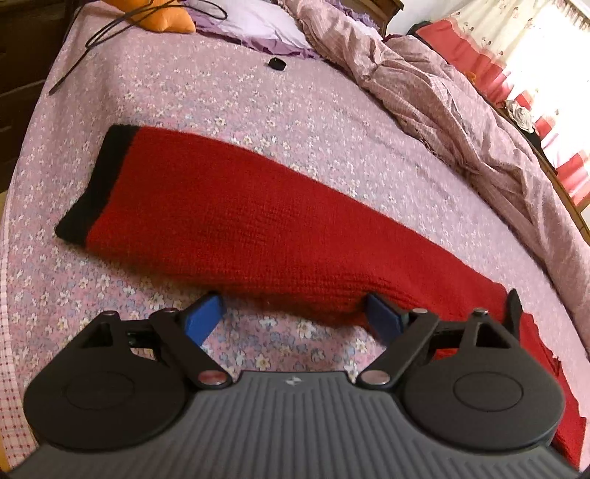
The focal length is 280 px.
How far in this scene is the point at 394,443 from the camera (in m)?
0.04

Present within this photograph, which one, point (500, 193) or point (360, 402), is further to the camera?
point (500, 193)

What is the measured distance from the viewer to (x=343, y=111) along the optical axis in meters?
0.42

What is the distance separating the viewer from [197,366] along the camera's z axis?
63 mm

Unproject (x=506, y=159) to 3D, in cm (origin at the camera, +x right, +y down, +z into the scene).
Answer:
(48.2, -17.0, 47.9)

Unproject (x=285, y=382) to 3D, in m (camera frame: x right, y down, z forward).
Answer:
(-0.003, 0.036, 0.059)

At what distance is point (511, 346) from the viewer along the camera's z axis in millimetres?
63

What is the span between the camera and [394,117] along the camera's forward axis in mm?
586

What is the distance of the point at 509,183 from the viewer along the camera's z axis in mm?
490

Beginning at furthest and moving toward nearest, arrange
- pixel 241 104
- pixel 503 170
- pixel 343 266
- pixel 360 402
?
pixel 503 170, pixel 241 104, pixel 343 266, pixel 360 402

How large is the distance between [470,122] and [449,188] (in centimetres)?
23.0

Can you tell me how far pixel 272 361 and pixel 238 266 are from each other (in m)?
0.06

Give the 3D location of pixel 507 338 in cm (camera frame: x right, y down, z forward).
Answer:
(7.3, 3.6, 6.9)

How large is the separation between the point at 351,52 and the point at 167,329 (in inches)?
30.14

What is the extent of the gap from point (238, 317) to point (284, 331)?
0.03 metres

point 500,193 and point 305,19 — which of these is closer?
point 500,193

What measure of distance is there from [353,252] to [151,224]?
0.422 ft

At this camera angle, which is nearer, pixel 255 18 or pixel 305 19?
pixel 255 18

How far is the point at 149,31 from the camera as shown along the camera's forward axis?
0.32m

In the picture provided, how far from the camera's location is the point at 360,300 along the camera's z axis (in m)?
0.15

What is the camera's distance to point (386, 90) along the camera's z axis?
565 mm

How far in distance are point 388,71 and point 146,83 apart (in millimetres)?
572

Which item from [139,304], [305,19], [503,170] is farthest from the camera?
[305,19]
